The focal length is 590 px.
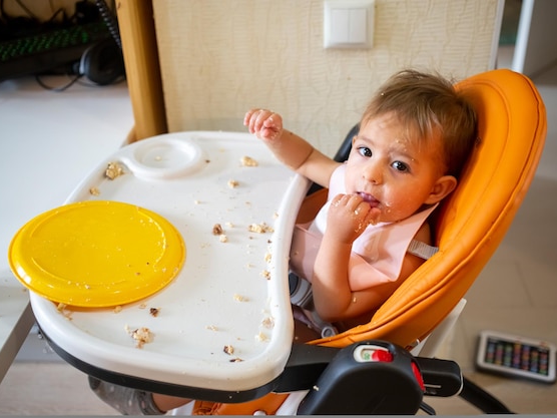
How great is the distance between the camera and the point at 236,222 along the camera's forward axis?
82 cm

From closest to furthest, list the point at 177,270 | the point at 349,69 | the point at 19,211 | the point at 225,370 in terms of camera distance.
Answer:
1. the point at 225,370
2. the point at 177,270
3. the point at 19,211
4. the point at 349,69

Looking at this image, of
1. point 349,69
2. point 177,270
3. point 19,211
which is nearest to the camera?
point 177,270

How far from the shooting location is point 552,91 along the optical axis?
7.95ft

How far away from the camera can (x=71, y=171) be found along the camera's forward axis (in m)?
0.97

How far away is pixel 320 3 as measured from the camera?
38.3 inches

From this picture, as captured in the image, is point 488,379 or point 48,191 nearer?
point 48,191

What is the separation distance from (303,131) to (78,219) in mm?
483

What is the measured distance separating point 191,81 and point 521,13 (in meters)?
1.89

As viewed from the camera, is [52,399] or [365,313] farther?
[52,399]

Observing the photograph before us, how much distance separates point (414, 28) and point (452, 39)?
0.22 feet

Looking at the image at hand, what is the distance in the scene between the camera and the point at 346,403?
1.96ft

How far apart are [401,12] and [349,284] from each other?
48 centimetres

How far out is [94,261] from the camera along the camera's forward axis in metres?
0.71

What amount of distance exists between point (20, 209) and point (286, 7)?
529mm

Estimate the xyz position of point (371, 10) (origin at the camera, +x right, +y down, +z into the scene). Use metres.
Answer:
(0.15, -0.32, 0.96)

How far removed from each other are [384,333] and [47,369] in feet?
3.29

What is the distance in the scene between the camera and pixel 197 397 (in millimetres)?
616

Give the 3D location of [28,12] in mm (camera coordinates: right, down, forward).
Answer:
(-560, -440, 1328)

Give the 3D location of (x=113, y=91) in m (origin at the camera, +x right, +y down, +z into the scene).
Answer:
(-0.34, -0.24, 1.24)

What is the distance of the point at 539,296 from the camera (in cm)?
155

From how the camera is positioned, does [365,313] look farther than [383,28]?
No

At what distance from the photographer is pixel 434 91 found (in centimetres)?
77
